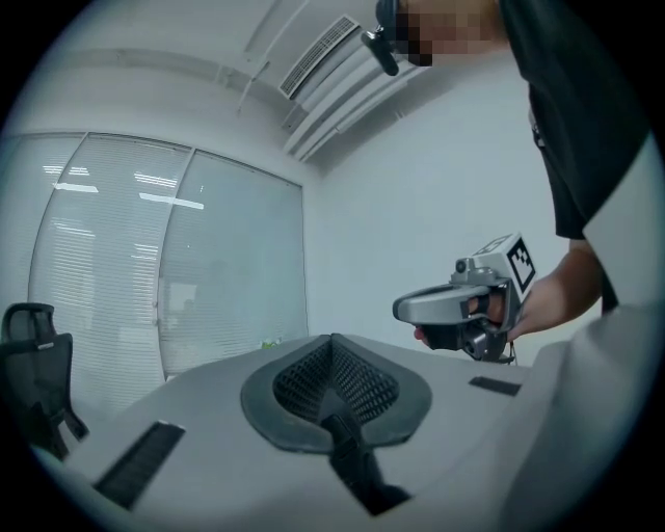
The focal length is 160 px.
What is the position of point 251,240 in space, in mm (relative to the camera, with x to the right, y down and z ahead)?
(-578, -170, 1066)

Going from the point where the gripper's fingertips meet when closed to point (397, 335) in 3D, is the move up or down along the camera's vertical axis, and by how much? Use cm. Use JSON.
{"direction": "down", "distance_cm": 41.1}

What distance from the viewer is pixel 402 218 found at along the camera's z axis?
0.980m

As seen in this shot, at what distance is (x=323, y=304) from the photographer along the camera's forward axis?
4.423 feet

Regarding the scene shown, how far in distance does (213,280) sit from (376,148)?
1621 millimetres

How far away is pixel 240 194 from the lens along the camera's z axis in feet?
3.429

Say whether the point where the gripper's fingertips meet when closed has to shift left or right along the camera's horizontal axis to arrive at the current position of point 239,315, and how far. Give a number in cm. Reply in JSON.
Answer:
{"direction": "left", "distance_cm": 60.9}

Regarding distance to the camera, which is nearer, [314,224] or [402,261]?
[402,261]

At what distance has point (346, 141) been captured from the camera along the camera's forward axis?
1.431m

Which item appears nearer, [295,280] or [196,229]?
[196,229]

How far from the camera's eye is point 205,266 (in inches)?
32.45

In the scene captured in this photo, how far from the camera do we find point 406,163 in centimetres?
96.5

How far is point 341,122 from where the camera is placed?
110.4 cm

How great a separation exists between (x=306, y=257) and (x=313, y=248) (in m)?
0.118

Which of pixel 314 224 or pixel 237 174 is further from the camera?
pixel 314 224

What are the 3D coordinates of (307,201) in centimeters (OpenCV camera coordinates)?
(-23.9, -62.1, 147.5)

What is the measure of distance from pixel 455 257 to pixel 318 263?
3.470ft

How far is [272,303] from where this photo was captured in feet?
3.564

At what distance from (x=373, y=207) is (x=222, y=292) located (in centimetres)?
122.2

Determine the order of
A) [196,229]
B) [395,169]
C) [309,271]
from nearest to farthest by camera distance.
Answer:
[196,229]
[395,169]
[309,271]

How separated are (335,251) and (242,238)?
2.512ft

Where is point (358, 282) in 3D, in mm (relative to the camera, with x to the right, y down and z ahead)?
(212, 141, 1180)

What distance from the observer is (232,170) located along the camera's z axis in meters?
1.013

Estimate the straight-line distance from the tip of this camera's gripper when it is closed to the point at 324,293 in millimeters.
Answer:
1278

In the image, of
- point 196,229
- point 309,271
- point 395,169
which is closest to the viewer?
point 196,229

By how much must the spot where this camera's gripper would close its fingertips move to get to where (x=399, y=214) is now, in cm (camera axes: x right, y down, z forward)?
(46.0, -39.1, 88.7)

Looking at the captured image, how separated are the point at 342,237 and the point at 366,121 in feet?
4.124
